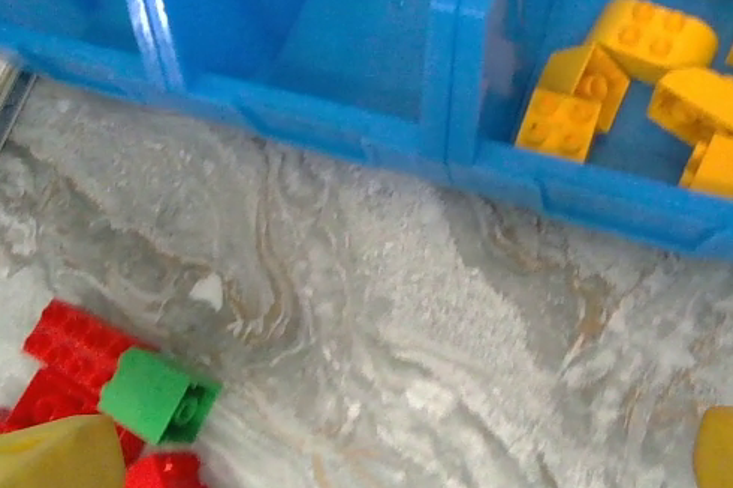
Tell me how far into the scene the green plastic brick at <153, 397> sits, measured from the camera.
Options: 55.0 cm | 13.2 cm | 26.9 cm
26.9 cm
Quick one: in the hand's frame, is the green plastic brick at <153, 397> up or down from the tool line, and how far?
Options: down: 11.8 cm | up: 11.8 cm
down: 11.8 cm
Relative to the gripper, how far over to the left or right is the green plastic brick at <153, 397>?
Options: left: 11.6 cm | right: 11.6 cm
left: 11.6 cm
